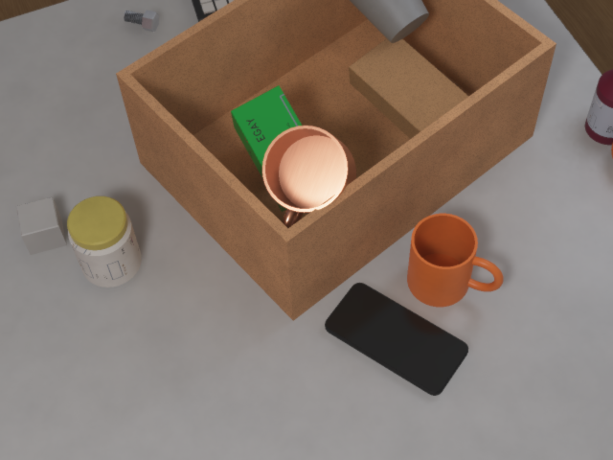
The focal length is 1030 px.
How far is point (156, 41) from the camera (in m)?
1.419
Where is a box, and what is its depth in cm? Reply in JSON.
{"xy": [404, 86], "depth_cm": 124.4}
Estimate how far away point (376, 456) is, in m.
1.090
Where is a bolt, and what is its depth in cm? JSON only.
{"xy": [143, 19], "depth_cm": 141.2}
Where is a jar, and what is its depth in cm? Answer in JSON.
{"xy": [103, 241], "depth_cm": 113.1}
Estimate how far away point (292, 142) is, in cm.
112.6
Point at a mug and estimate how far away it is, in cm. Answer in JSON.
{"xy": [445, 249], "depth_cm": 120.8}
